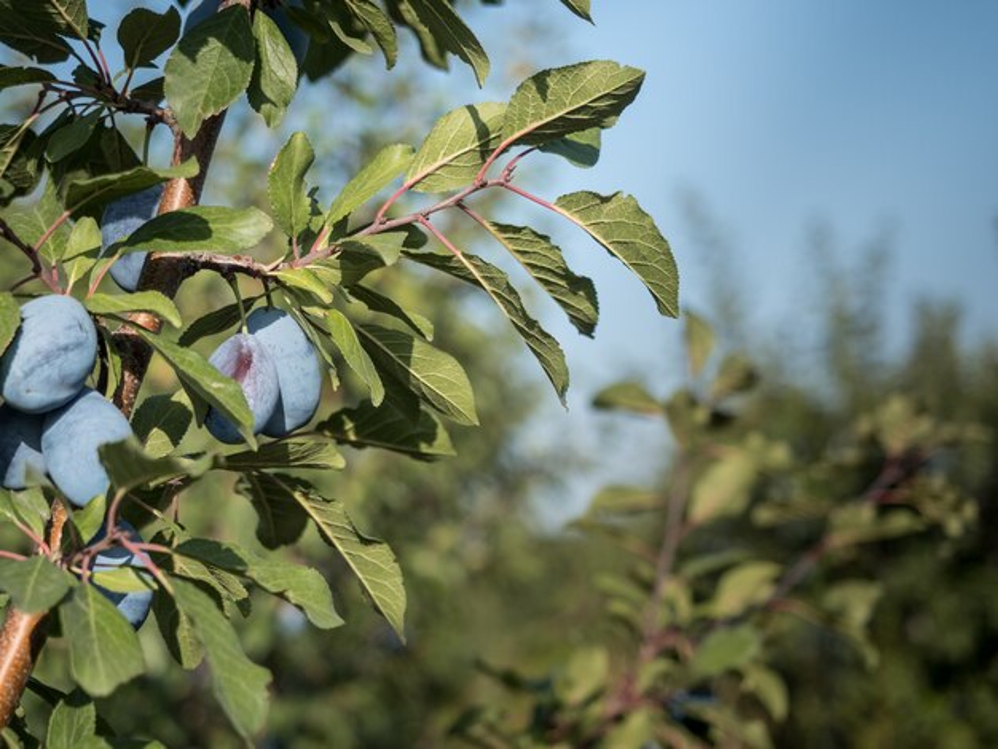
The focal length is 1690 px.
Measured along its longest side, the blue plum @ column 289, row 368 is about 43 mm.
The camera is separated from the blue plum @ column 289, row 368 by 595 mm.
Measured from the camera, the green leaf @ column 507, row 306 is 604 mm away.
